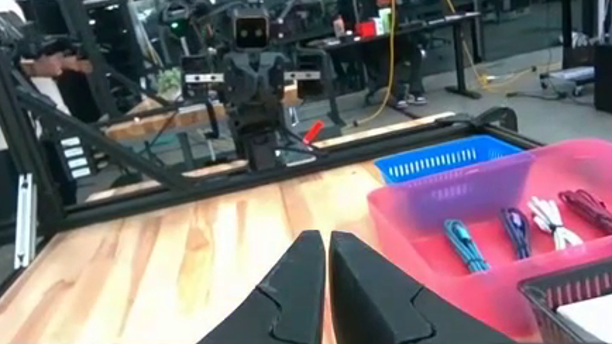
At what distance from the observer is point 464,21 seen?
454.7 cm

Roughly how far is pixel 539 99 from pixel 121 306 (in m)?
4.318

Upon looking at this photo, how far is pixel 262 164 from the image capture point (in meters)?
0.761

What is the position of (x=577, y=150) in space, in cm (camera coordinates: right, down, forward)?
(28.7, -2.3, 49.3)

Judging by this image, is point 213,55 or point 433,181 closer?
point 433,181

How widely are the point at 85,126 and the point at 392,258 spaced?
0.520m

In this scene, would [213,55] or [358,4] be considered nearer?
[213,55]

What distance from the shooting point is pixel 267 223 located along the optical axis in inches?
24.11

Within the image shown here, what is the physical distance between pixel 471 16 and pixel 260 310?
498.0cm

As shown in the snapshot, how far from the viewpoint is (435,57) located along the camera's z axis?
512.4cm

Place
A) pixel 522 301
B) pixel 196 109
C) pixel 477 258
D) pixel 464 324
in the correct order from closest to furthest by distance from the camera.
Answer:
pixel 464 324 < pixel 522 301 < pixel 477 258 < pixel 196 109

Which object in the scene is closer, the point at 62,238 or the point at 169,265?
the point at 169,265

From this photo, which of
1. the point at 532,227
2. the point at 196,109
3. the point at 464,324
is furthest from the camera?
the point at 196,109

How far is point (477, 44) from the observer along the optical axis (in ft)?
16.530

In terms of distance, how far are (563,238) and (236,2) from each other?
45.1 centimetres

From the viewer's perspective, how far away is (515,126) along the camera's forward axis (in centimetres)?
79.7

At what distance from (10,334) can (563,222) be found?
0.578m

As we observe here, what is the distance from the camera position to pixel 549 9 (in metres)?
4.988

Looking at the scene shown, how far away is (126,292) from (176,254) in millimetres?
86

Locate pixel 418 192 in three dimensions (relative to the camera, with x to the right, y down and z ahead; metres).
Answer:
(0.116, 0.021, 0.479)

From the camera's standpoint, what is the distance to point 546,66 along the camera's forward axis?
4.806m

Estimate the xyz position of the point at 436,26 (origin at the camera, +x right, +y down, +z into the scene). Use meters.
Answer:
(1.253, -1.406, 4.474)

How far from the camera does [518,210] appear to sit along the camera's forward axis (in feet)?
1.590
